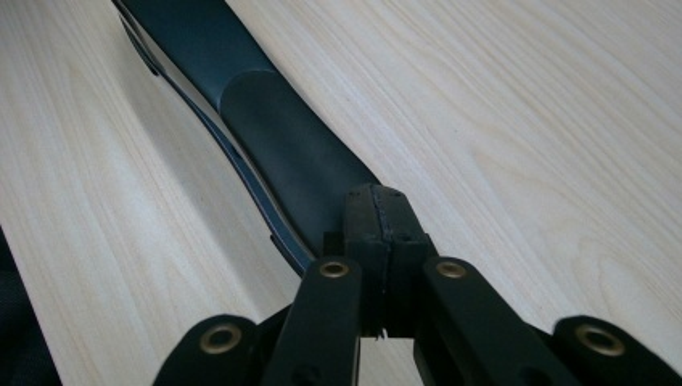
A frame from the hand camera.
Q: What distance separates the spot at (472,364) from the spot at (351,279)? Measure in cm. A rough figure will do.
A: Around 3 cm
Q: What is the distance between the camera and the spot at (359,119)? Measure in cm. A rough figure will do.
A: Around 21 cm
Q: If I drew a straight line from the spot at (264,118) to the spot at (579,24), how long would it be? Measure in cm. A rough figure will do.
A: Around 24 cm
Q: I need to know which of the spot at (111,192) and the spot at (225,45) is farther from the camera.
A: The spot at (111,192)
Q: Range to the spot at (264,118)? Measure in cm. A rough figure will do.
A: Around 14 cm
